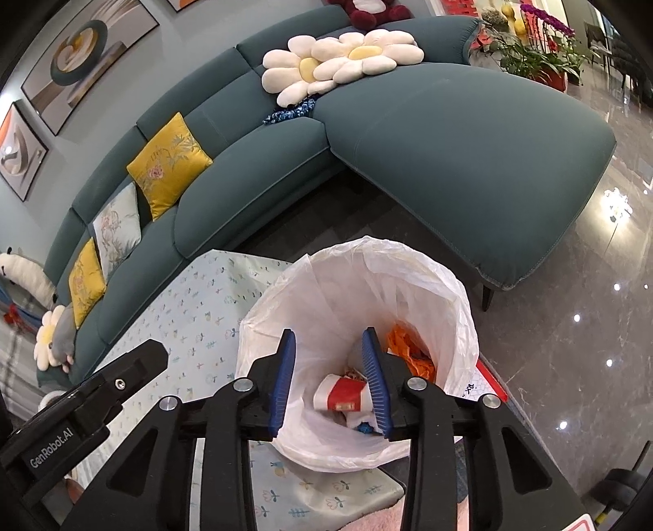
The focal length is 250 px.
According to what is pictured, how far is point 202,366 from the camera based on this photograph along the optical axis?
1.107 ft

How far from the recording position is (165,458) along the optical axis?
0.143 feet

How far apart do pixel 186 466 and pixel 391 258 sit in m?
0.260

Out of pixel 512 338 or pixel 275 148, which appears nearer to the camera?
pixel 512 338

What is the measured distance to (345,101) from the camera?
742 millimetres

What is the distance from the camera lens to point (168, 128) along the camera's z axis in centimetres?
91.8

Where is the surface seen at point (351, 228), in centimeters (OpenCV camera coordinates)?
(9.3, -18.4, 98.9)

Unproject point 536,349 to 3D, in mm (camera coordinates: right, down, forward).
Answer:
(549, 196, 479)

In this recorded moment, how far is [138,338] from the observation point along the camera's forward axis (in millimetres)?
475

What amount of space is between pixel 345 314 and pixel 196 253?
0.694 m

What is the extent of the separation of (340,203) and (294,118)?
1.398ft

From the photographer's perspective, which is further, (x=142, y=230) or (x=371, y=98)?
(x=142, y=230)

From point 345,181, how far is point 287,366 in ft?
3.813

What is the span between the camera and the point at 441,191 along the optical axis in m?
0.412

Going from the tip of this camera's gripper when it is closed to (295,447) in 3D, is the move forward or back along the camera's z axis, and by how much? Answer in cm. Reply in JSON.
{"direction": "forward", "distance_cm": 6.7}

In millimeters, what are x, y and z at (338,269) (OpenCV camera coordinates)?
(14, -7, 325)

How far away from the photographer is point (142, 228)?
3.508ft

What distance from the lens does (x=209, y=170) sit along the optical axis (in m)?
0.929

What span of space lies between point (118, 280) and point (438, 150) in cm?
133.9

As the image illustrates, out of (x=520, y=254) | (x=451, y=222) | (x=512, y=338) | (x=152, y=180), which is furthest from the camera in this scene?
(x=152, y=180)

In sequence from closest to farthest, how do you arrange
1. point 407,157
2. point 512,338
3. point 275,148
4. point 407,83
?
point 407,157 → point 512,338 → point 407,83 → point 275,148

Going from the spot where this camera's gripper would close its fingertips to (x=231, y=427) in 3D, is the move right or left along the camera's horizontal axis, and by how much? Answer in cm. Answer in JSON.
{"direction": "left", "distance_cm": 2.9}

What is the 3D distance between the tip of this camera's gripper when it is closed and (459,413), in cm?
7.7

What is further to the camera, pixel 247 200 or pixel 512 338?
pixel 247 200

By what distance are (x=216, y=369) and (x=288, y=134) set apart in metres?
0.807

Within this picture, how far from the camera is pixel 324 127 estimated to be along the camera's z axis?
0.785m

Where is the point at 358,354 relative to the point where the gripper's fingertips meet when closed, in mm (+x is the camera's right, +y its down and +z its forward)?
(51, 101, 293)
